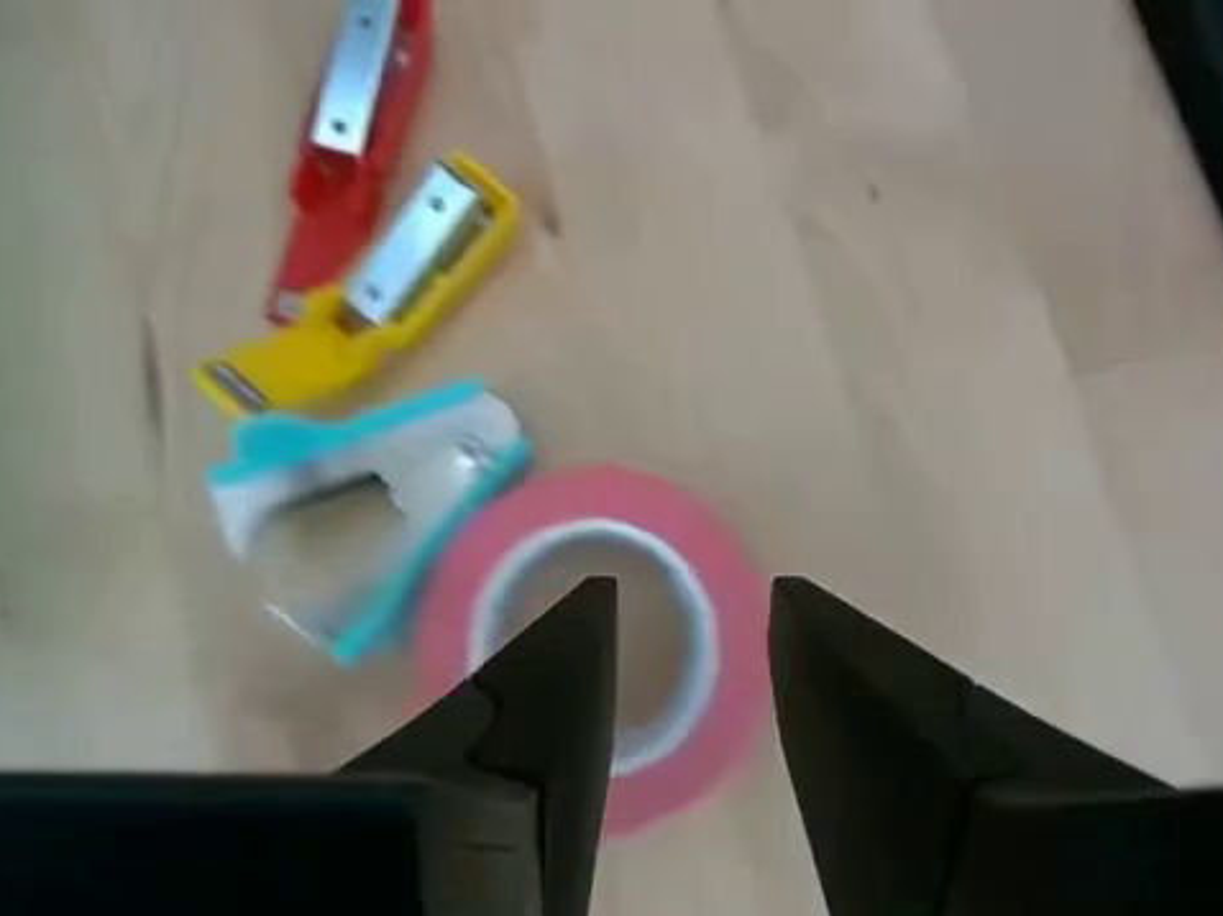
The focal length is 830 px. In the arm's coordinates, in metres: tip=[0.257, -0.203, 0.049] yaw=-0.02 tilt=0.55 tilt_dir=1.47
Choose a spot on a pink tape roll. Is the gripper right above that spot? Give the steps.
Pink tape roll: at (602, 495)
Going straight down, the gripper lands at: (653, 622)
Gap right in the picture ≈ -0.010 m
Gap up in the picture ≈ 0.025 m
Picture right, in the arm's axes = (cos(yaw), sin(yaw)) = (cos(-0.02), sin(-0.02)) = (1.000, -0.020)
Picture up, in the arm's axes = (-sin(yaw), cos(yaw)) = (0.020, 1.000)
Move = gap right · picture right + gap up · picture up = -0.010 · (1.000, -0.020) + 0.025 · (0.020, 1.000) = (-0.009, 0.025) m
Target = tip + move = (0.257, -0.203) + (-0.009, 0.025) = (0.248, -0.178) m
Distance to move = √((-0.009)² + 0.025²) = 0.027 m
Lined up (within 0.02 m)? 0.027 ≥ 0.02, so no
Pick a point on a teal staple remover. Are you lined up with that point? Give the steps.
Teal staple remover: at (356, 502)
Going straight down, the gripper lands at: (653, 622)
Gap right in the picture ≈ -0.062 m
Gap up in the picture ≈ 0.025 m
Picture right, in the arm's axes = (cos(yaw), sin(yaw)) = (cos(-0.02), sin(-0.02)) = (1.000, -0.020)
Picture up, in the arm's axes = (-sin(yaw), cos(yaw)) = (0.020, 1.000)
Move = gap right · picture right + gap up · picture up = -0.062 · (1.000, -0.020) + 0.025 · (0.020, 1.000) = (-0.061, 0.026) m
Target = tip + move = (0.257, -0.203) + (-0.061, 0.026) = (0.196, -0.177) m
Distance to move = √((-0.061)² + 0.026²) = 0.066 m
Lined up (within 0.02 m)? 0.066 ≥ 0.02, so no
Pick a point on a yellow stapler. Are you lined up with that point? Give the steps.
Yellow stapler: at (364, 287)
Going straight down, the gripper lands at: (653, 622)
Gap right in the picture ≈ -0.058 m
Gap up in the picture ≈ 0.067 m
Picture right, in the arm's axes = (cos(yaw), sin(yaw)) = (cos(-0.02), sin(-0.02)) = (1.000, -0.020)
Picture up, in the arm's axes = (-sin(yaw), cos(yaw)) = (0.020, 1.000)
Move = gap right · picture right + gap up · picture up = -0.058 · (1.000, -0.020) + 0.067 · (0.020, 1.000) = (-0.057, 0.068) m
Target = tip + move = (0.257, -0.203) + (-0.057, 0.068) = (0.200, -0.135) m
Distance to move = √((-0.057)² + 0.068²) = 0.089 m
Lined up (within 0.02 m)? 0.089 ≥ 0.02, so no
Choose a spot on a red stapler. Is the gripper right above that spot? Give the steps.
Red stapler: at (354, 134)
Going straight down, the gripper lands at: (653, 622)
Gap right in the picture ≈ -0.062 m
Gap up in the picture ≈ 0.100 m
Picture right, in the arm's axes = (cos(yaw), sin(yaw)) = (cos(-0.02), sin(-0.02)) = (1.000, -0.020)
Picture up, in the arm's axes = (-sin(yaw), cos(yaw)) = (0.020, 1.000)
Move = gap right · picture right + gap up · picture up = -0.062 · (1.000, -0.020) + 0.100 · (0.020, 1.000) = (-0.060, 0.101) m
Target = tip + move = (0.257, -0.203) + (-0.060, 0.101) = (0.197, -0.102) m
Distance to move = √((-0.060)² + 0.101²) = 0.117 m
Lined up (within 0.02 m)? 0.117 ≥ 0.02, so no
